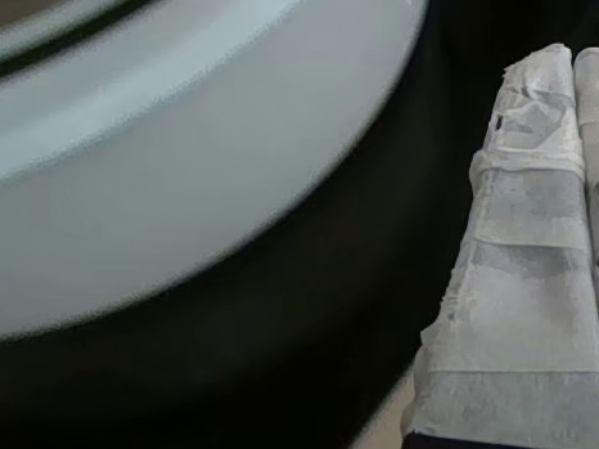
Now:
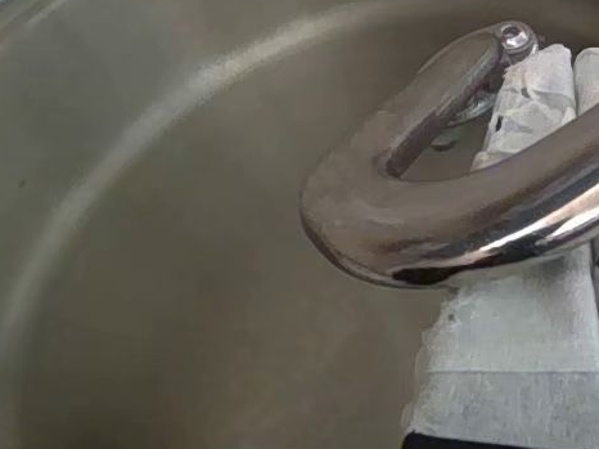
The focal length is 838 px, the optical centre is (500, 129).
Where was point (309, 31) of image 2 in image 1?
out of view
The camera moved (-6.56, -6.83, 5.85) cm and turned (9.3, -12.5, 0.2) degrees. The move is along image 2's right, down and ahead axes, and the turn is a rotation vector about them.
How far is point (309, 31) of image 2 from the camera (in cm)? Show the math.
In image 1: out of view, so can't triangulate
Depth by eye ≈ 38.7 cm
